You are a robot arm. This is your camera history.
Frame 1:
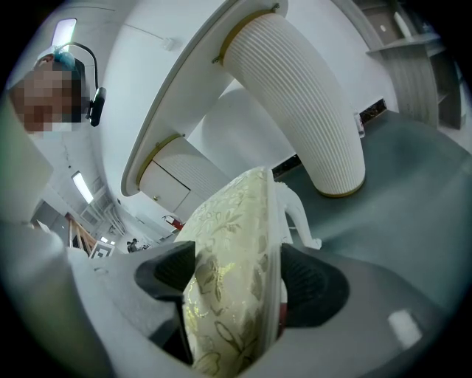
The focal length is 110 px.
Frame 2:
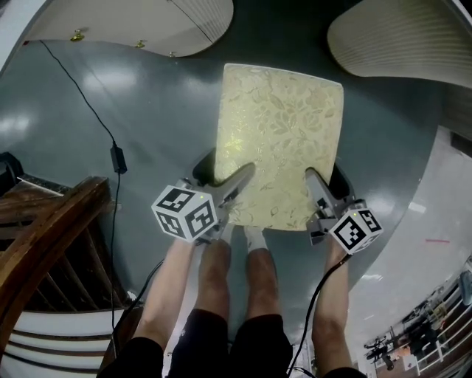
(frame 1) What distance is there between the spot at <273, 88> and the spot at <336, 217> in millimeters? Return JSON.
{"result_mm": 550}

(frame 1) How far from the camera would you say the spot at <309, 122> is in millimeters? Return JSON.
{"result_mm": 275}

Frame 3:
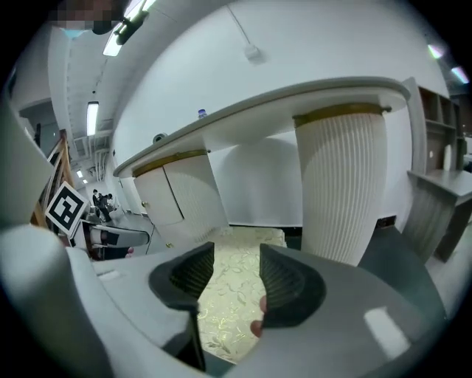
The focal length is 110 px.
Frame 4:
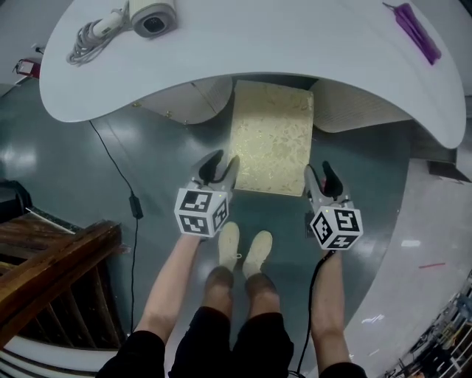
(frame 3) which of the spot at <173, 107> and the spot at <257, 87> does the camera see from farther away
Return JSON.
{"result": "spot at <173, 107>"}

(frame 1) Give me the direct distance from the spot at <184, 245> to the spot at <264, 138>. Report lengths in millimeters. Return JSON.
{"result_mm": 819}

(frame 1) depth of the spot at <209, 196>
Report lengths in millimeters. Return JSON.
{"result_mm": 559}

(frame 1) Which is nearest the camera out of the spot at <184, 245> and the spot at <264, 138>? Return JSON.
{"result": "spot at <184, 245>"}

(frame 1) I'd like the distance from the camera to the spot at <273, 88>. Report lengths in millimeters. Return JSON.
{"result_mm": 249}

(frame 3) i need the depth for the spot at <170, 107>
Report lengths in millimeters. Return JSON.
{"result_mm": 909}

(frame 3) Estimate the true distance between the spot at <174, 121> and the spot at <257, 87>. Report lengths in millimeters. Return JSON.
{"result_mm": 842}

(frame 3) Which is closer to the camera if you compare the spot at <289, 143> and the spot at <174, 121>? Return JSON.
{"result": "spot at <289, 143>"}

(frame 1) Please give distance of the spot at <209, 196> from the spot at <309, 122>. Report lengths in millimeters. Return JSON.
{"result_mm": 517}

